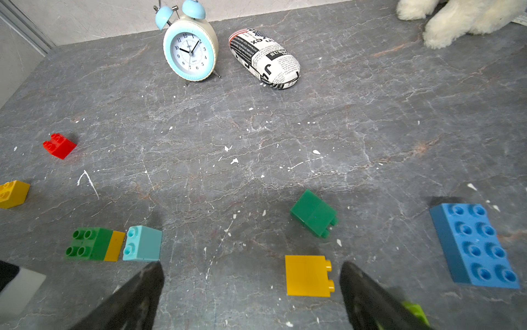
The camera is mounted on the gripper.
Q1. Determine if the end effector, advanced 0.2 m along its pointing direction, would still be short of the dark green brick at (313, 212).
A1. Nope

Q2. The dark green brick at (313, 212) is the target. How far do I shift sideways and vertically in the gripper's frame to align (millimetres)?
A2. Right 63 mm, down 43 mm

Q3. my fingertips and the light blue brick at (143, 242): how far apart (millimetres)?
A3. 160 mm

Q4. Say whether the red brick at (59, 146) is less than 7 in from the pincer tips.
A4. Nope

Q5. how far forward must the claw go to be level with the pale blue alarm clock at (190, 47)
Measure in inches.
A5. 11.1 in

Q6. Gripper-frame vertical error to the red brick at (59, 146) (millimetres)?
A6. Down 24 mm

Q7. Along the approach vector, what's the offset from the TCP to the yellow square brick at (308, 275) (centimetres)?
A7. 5.0 cm

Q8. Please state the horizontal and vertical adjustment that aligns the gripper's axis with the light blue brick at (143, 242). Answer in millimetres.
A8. Left 120 mm, down 70 mm

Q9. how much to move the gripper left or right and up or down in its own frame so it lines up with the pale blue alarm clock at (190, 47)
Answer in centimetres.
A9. Left 10.5 cm, up 11.3 cm

